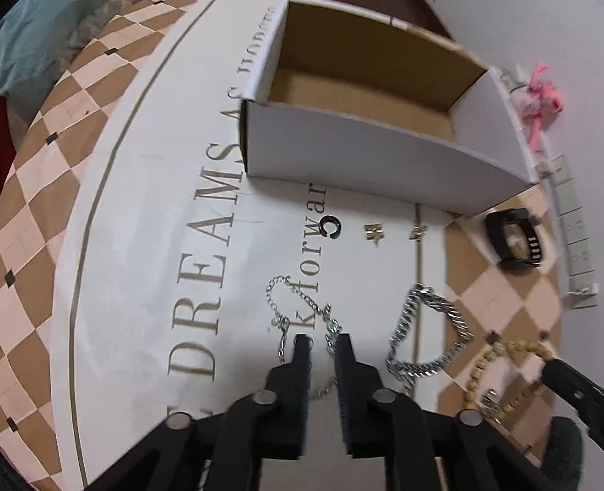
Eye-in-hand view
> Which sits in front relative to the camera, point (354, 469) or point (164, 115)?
Point (354, 469).
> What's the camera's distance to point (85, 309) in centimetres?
Approx. 13.6 cm.
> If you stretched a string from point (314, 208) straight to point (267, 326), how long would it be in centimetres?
Approx. 7.8 cm.
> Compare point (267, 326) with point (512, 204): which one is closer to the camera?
Point (267, 326).
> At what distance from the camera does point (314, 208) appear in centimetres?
Approx. 17.8 cm.
